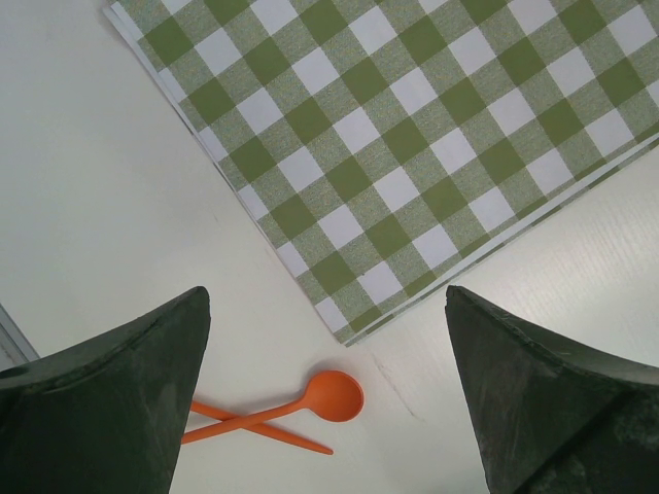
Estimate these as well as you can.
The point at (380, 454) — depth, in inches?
12.3
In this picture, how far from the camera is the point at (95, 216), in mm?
298
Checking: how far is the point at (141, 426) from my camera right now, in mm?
96
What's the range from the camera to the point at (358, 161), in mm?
287
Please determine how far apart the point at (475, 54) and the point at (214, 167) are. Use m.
0.201
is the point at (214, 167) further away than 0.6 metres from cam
no
